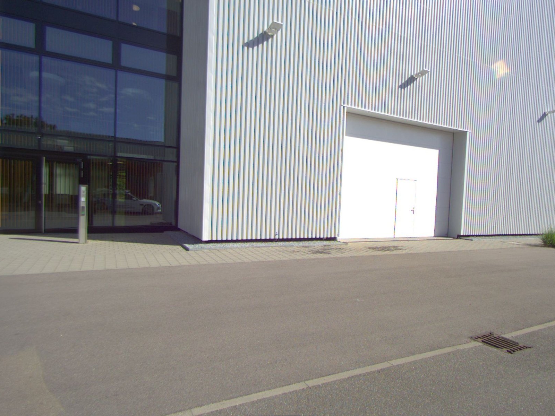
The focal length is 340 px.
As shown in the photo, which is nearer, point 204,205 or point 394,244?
point 204,205

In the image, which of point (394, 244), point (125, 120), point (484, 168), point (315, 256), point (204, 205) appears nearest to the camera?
point (315, 256)

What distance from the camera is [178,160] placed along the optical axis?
1252 cm

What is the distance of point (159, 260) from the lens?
7233mm

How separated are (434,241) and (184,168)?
30.2 ft

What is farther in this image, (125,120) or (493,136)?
(493,136)

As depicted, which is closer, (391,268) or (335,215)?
(391,268)

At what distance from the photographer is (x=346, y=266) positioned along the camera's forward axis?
7.50 metres

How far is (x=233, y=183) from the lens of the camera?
9771 mm

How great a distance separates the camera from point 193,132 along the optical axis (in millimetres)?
10341

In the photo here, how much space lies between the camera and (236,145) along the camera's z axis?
383 inches

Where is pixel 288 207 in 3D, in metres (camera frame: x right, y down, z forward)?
(0.35, -0.02, 10.58)

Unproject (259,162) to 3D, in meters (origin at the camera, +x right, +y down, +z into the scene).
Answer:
(-0.53, -1.29, 10.07)

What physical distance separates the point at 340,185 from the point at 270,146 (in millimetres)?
3349

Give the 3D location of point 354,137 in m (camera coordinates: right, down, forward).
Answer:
(2.82, -2.50, 12.43)

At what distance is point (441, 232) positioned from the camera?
1480cm

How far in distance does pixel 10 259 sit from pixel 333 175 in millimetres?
8552

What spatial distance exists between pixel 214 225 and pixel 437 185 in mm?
10122

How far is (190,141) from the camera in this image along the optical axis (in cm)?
1076

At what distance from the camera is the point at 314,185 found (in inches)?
431

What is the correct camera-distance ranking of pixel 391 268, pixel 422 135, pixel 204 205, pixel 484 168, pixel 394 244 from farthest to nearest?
pixel 484 168 > pixel 422 135 > pixel 394 244 > pixel 204 205 > pixel 391 268

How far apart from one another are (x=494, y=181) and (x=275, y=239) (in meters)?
11.3

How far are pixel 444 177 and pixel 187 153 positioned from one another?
1086 centimetres
